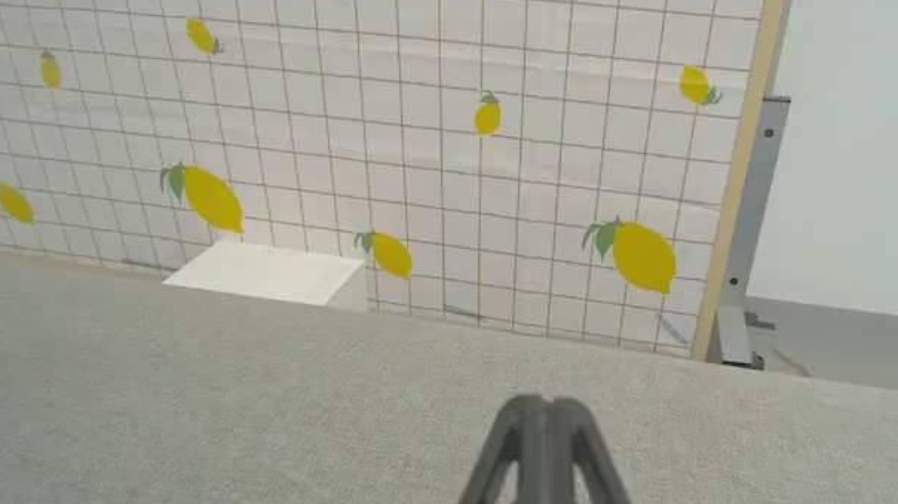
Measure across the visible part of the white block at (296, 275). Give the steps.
Physical span ≈ 24.1 cm
Edges: (192, 261), (365, 285)
Span in the image = √((365 - 192)² + (285 - 261)²) = 175 px
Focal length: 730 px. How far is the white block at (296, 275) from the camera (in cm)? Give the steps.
Depth = focal length × physical span / span in the image = 730 × 24.1 / 175 = 100.5 cm
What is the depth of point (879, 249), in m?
1.026
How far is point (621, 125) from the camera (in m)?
0.831
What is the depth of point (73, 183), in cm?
104.3
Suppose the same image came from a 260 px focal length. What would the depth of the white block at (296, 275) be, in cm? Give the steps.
Depth = focal length × physical span / span in the image = 260 × 24.1 / 175 = 35.8 cm
